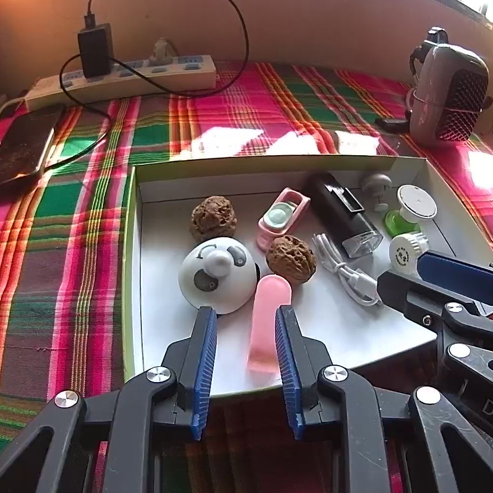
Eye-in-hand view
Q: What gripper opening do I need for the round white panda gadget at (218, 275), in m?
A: Approximately 0.043 m.
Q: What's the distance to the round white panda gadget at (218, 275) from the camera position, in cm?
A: Approximately 15.7 cm.
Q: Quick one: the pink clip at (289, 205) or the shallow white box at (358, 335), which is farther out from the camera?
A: The pink clip.
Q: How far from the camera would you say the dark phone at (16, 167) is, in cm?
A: Approximately 21.5 cm.
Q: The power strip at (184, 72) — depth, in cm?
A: Approximately 32.7 cm.
